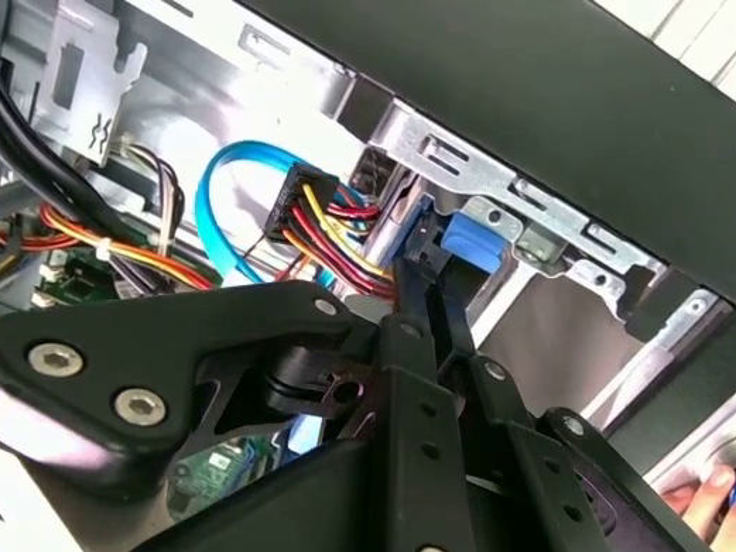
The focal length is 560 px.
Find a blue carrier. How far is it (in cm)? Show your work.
Pixel: (466, 254)
Edges: (446, 227), (500, 258)
Apparent size = sqrt((500 - 446)^2 + (258 - 227)^2) = 62 px
Real size ≈ 1.7 cm
Distance from the camera = focal length * real size / apparent size = 560 * 1.7 / 62 = 15.4 cm
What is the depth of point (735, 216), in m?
0.131
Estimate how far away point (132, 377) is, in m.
0.075
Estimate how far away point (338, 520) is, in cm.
7.4
